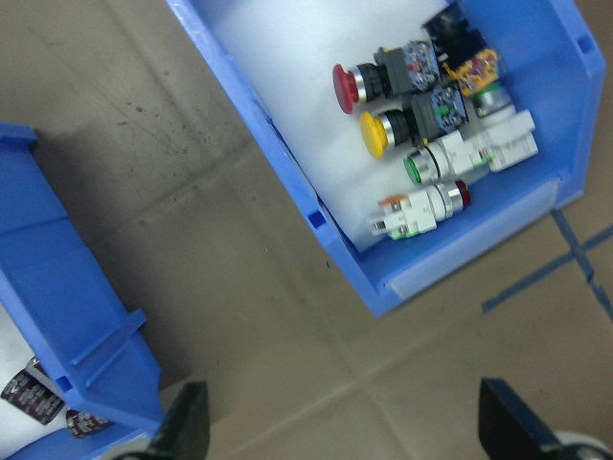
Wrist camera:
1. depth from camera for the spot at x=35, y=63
Roughly 15.1 in.
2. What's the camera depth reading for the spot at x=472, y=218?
It's about 13.2 in away.
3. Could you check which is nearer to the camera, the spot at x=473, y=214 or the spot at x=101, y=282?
That's the spot at x=473, y=214.
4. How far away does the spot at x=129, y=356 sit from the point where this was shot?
About 15.0 in from the camera.
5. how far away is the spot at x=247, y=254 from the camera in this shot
16.1 in from the camera.
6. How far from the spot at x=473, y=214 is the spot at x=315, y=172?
Looks like 5.3 in.
